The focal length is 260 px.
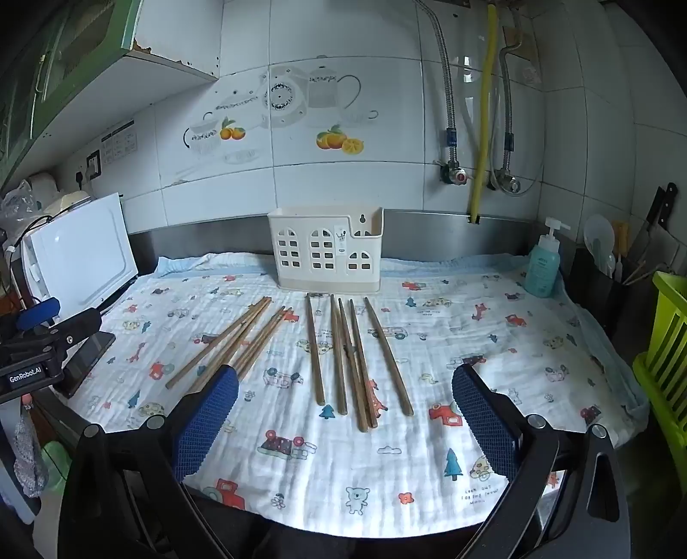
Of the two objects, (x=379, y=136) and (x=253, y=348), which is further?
(x=379, y=136)

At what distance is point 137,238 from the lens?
0.589 meters

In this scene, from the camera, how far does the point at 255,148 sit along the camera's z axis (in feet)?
1.643

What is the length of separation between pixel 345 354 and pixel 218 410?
0.256m

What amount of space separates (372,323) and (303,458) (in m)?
0.227

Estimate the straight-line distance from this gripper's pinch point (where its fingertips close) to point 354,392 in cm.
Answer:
16.7

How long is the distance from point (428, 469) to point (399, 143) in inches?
22.05

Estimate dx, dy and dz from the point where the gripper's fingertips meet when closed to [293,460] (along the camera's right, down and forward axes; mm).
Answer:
(-47, 118, 77)

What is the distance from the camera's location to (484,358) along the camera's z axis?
30.4 cm

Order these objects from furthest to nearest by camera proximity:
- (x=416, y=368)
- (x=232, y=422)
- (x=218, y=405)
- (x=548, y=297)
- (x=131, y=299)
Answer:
(x=131, y=299) → (x=548, y=297) → (x=416, y=368) → (x=232, y=422) → (x=218, y=405)

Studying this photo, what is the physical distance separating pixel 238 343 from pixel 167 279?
0.369 m

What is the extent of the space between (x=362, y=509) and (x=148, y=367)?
1.101 ft

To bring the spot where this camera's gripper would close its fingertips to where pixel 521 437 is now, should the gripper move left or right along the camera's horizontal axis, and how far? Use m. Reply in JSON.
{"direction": "right", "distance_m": 0.052}

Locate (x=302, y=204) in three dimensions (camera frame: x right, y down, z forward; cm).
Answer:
(-9.1, -19.6, 56.4)

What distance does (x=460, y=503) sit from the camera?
0.504 feet

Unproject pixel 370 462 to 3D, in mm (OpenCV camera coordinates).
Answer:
(25, 154, 204)

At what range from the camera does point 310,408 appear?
0.856 ft

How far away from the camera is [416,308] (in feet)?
1.370

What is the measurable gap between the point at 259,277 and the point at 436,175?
0.440 meters

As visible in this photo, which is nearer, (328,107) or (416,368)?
(416,368)

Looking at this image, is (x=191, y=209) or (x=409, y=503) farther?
(x=191, y=209)

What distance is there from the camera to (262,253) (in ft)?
1.953

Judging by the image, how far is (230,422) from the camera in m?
0.239

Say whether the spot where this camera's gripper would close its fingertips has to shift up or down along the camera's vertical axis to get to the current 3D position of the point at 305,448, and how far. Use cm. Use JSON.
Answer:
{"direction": "down", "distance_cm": 11.1}

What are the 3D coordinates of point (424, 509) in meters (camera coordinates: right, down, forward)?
(0.068, 0.179, 0.155)

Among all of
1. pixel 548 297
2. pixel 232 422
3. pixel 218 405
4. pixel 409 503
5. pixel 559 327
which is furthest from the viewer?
pixel 548 297

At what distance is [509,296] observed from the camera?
0.431 m
